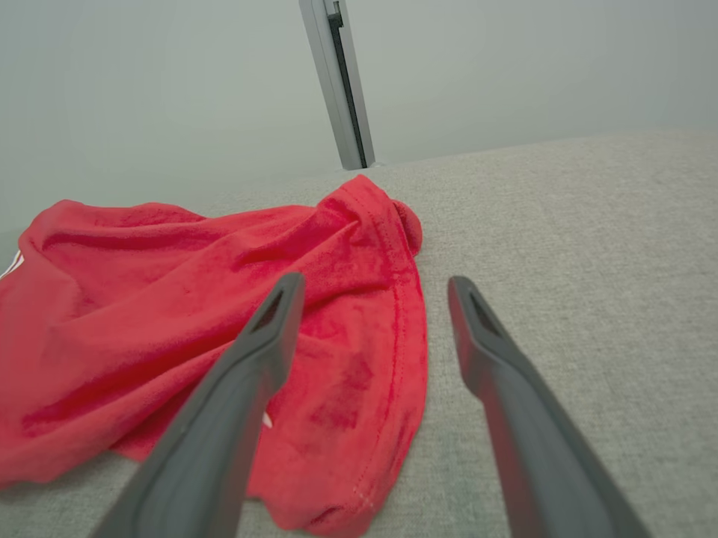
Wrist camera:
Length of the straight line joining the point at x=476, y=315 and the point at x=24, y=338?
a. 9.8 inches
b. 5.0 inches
a. 9.8 inches
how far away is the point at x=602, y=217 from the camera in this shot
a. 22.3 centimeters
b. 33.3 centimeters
a. 22.3 centimeters
